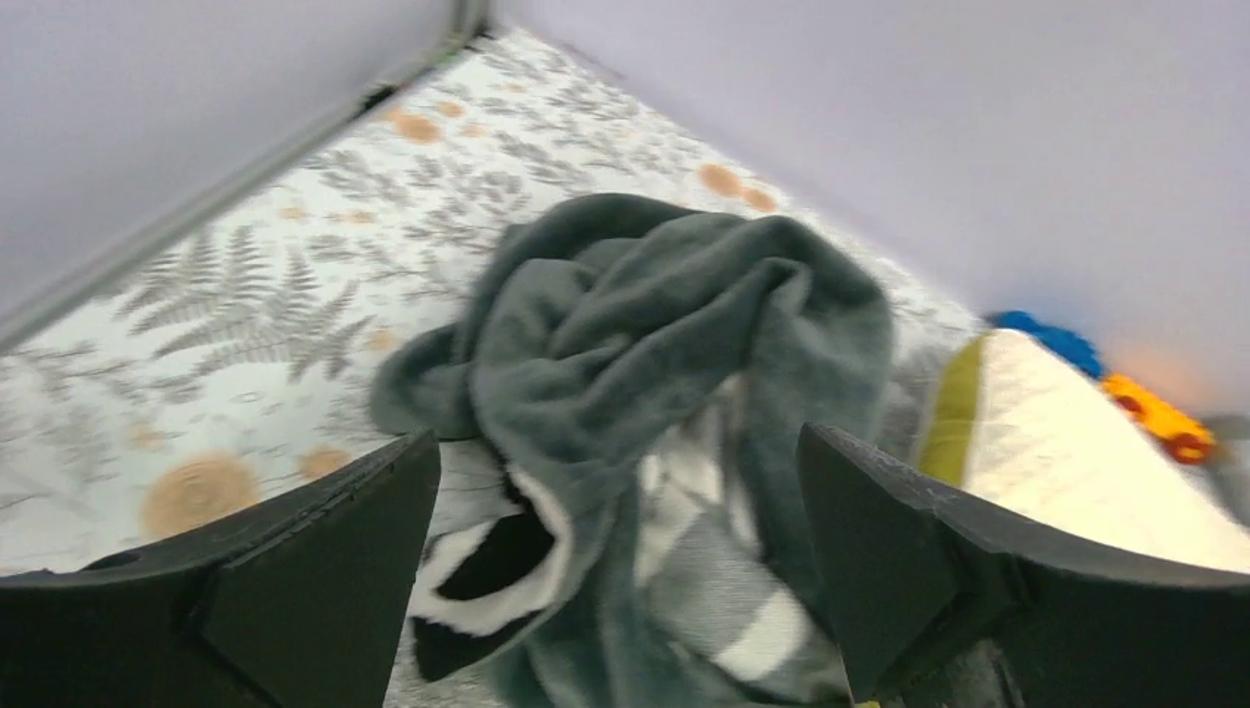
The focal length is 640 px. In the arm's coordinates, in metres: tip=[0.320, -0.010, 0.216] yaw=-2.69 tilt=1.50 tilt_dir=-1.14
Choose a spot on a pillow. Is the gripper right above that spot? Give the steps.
Pillow: pixel (1031, 441)
Spot straight below the gripper: (488, 594)
Gap right in the picture: about 0.301 m
Gap up in the picture: about 0.102 m
Picture right, in the arm's axes = (cos(yaw), sin(yaw)) = (cos(-2.69), sin(-2.69)) = (-0.900, -0.436)
Picture up, in the arm's axes = (-sin(yaw), cos(yaw)) = (0.436, -0.900)
Move = gap right * picture right + gap up * picture up = 0.301 * (-0.900, -0.436) + 0.102 * (0.436, -0.900) = (-0.226, -0.223) m
Goal = tip + move = (0.320, -0.010) + (-0.226, -0.223) = (0.094, -0.233) m
Distance to move = sqrt((-0.226)^2 + (-0.223)^2) = 0.317 m
Lined up (within 0.02 m)? 0.317 >= 0.02, so no
